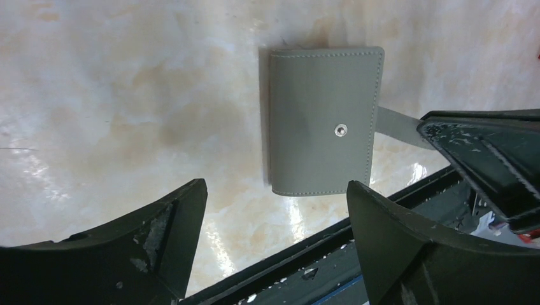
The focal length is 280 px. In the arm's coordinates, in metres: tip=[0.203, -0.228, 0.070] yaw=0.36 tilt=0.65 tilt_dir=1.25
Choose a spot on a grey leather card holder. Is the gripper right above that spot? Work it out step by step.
Grey leather card holder: pixel (325, 81)
Where the gripper would land: (240, 152)
Offset right in the picture ≈ 0.050 m
Offset up in the picture ≈ 0.051 m
Picture right, in the arm's axes = (cos(yaw), sin(yaw)) = (cos(0.36), sin(0.36)) = (0.936, 0.352)
Picture up, in the arm's axes = (-sin(yaw), cos(yaw)) = (-0.352, 0.936)
Move = offset right × picture right + offset up × picture up = 0.050 × (0.936, 0.352) + 0.051 × (-0.352, 0.936) = (0.029, 0.065) m
Target = tip + move = (0.203, -0.228) + (0.029, 0.065) = (0.232, -0.163) m
Distance to move = √(0.029² + 0.065²) = 0.071 m
Lined up (within 0.02 m)? 0.071 ≥ 0.02, so no
